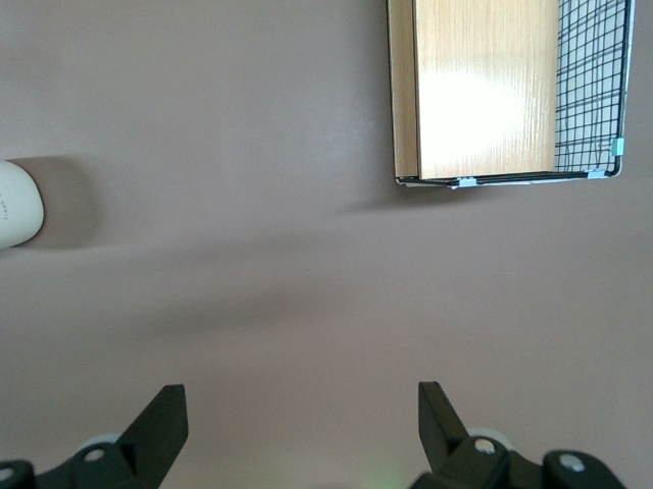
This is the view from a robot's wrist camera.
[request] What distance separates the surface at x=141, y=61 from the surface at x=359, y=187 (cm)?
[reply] approx. 36.4 centimeters
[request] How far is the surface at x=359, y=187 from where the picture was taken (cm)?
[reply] approx. 60.1 centimeters
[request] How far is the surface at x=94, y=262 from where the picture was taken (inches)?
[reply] approx. 23.8 inches
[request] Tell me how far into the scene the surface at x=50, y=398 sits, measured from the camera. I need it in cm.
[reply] approx. 63.9 centimeters
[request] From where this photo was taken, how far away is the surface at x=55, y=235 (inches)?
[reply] approx. 23.5 inches
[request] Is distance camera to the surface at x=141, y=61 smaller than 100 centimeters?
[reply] yes
